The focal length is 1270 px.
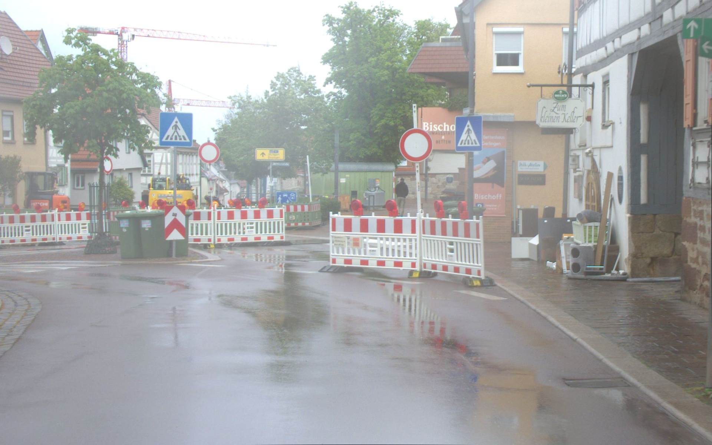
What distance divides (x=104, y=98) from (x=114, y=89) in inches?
22.8

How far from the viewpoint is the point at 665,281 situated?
1970cm

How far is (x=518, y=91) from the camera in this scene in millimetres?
34172

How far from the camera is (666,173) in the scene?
20.1 m

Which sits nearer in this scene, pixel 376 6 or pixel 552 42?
pixel 552 42

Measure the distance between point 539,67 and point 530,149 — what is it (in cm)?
222

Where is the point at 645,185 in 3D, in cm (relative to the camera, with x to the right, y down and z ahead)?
(462, -51, 2011)

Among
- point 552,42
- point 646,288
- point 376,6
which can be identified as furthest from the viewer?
point 376,6

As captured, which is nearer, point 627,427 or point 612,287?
point 627,427

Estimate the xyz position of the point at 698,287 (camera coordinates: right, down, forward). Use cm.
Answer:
(438, 88, 1616)

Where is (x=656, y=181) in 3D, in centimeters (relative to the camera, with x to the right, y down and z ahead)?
(479, -57, 2009)

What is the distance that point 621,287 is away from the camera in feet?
62.4

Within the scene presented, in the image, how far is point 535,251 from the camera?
84.9 ft

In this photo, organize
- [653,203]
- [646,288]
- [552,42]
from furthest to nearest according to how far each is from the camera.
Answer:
[552,42]
[653,203]
[646,288]

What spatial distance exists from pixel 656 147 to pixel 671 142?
0.24m

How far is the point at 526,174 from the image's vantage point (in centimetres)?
3454

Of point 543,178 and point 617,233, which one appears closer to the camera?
point 617,233

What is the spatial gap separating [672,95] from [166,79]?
15.8m

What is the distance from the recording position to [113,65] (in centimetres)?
3098

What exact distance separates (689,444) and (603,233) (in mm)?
13418

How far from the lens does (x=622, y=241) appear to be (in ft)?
69.4

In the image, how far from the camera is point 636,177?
66.7 feet

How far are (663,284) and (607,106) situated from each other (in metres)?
4.80
